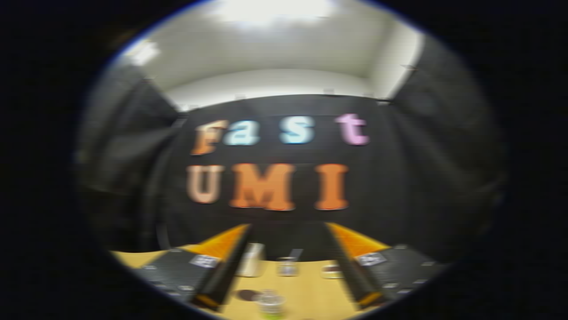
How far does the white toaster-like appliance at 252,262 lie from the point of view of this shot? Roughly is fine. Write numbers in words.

Forty-six centimetres.

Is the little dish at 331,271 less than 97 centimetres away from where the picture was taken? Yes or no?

Yes.

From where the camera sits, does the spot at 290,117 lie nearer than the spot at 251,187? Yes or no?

No.

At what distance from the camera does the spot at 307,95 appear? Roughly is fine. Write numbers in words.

One hundred eleven centimetres.

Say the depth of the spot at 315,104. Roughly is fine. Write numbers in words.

One hundred five centimetres.

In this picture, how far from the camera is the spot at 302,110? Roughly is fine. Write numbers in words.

One hundred three centimetres.

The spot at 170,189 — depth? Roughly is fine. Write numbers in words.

Ninety-one centimetres.

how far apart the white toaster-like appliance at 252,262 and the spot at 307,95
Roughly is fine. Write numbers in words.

One hundred thirty-five centimetres.

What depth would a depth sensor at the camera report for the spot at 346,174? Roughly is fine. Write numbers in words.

Seventy-nine centimetres.

